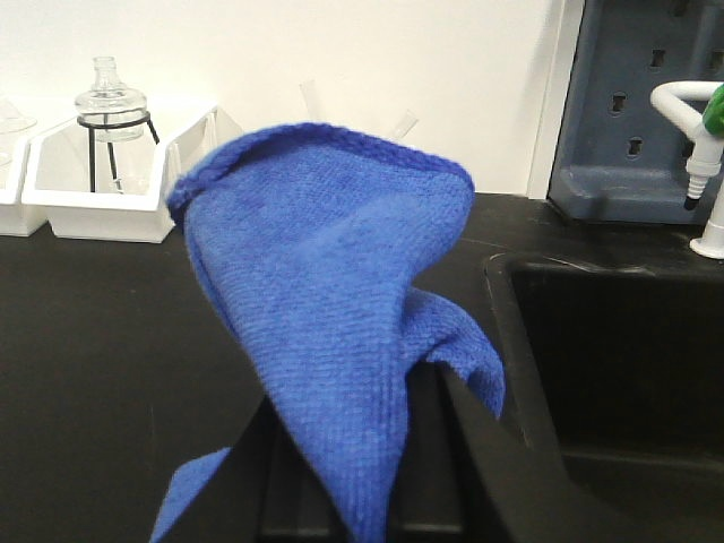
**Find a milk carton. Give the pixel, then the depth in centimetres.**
I don't see any milk carton in this image.

**Depth to the blue cloth at (341, 307), please.**
10.2 cm

**Where in the image can you see the tap?**
(706, 151)

**Next, the distance between the spot at pixel (487, 53) and the spot at pixel (553, 84).**
9.5 cm

**Give me the depth of the spot at pixel (108, 256).**
63.1 cm

